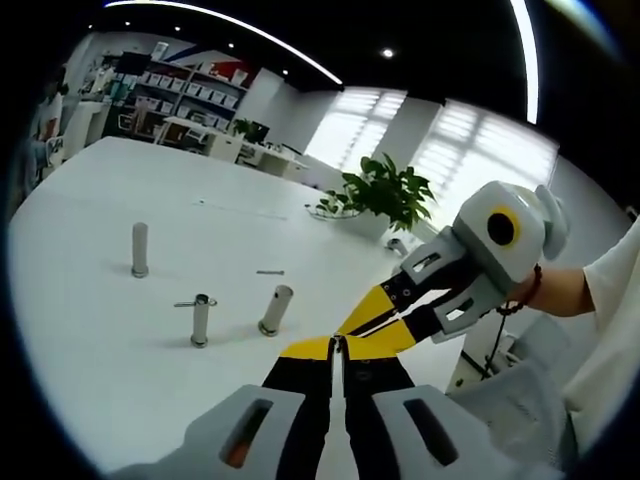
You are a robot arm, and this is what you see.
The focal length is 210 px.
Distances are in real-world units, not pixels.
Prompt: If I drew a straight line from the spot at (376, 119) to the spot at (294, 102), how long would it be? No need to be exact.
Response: roughly 300cm

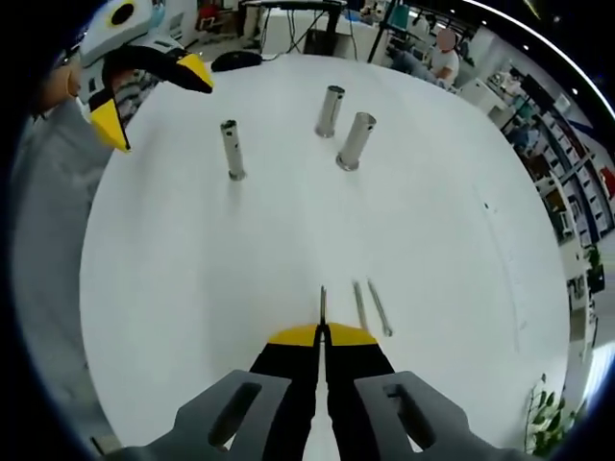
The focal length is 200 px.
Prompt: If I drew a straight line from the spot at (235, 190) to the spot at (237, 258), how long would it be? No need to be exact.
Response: roughly 7cm

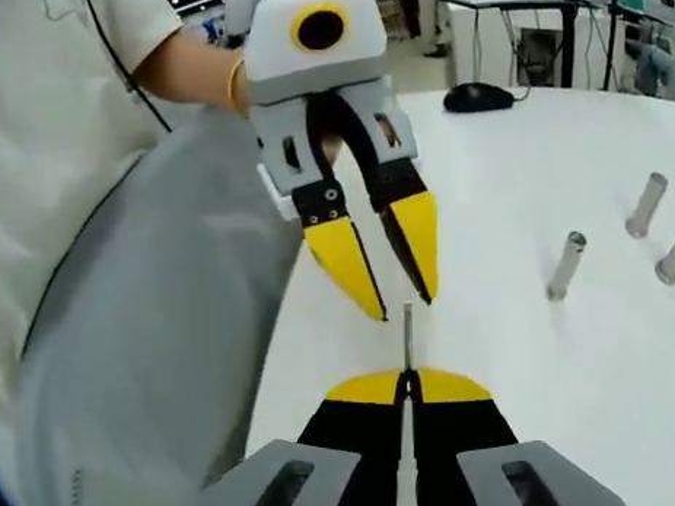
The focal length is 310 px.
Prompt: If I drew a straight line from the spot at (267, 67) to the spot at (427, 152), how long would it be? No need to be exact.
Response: roughly 26cm

